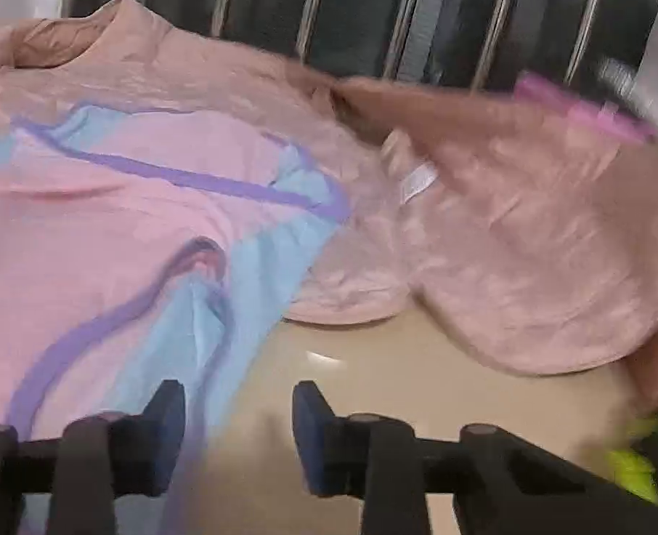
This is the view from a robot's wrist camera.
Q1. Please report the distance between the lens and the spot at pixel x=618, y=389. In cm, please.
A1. 32.5 centimeters.

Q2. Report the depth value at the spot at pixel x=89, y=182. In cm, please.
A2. 36.0 centimeters.

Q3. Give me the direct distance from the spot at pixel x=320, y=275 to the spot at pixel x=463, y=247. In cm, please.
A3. 14.7 centimeters.

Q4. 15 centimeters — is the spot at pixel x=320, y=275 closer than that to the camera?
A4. No.

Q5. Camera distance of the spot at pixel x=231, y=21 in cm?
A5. 77.0 centimeters.

